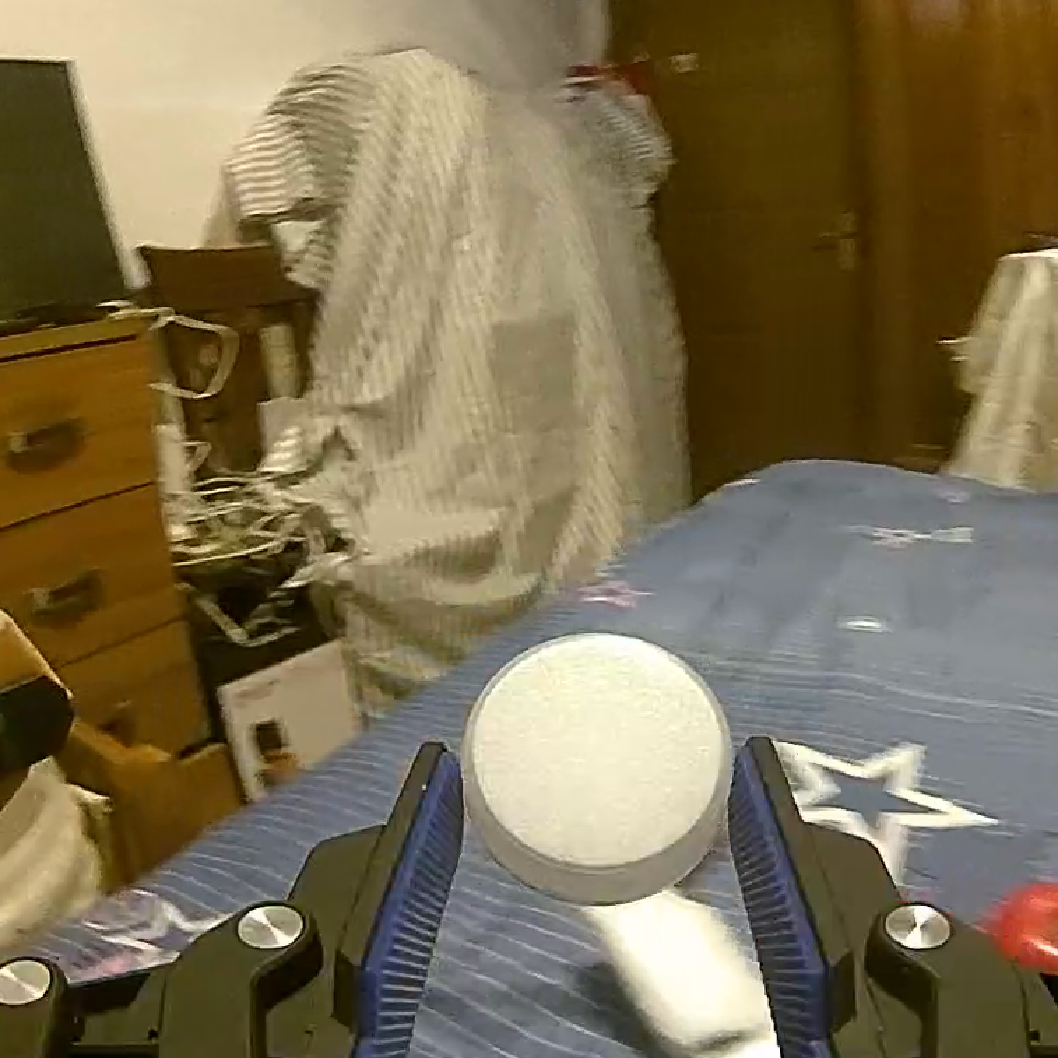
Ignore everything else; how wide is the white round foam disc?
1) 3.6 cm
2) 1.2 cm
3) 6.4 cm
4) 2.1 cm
1
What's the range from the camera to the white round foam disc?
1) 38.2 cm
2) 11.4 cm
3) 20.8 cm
2
